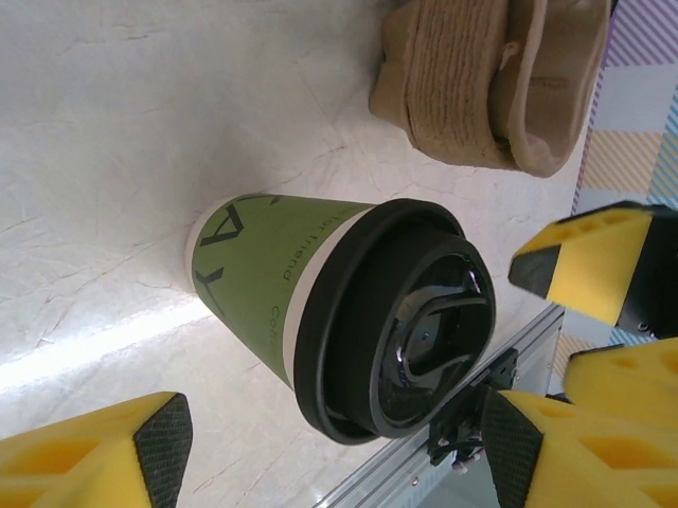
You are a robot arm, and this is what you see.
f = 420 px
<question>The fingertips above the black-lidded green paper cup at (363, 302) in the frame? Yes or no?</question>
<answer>No.</answer>
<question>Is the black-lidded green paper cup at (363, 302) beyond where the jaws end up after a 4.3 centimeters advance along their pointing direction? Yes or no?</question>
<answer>No.</answer>
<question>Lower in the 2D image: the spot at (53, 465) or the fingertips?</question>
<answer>The spot at (53, 465).</answer>
